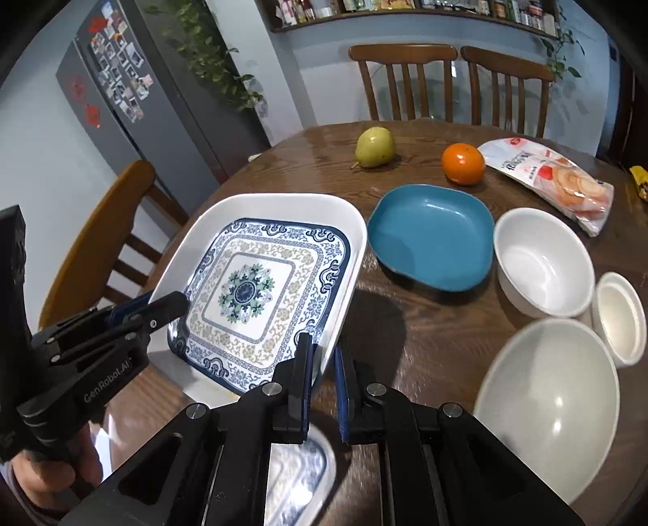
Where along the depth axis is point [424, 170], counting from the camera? 31.4cm
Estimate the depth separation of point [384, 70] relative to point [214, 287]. 64.4cm
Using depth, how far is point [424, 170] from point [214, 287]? 31.1cm
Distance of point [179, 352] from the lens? 15.6cm
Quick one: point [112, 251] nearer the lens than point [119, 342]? no
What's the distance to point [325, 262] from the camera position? 15.2cm
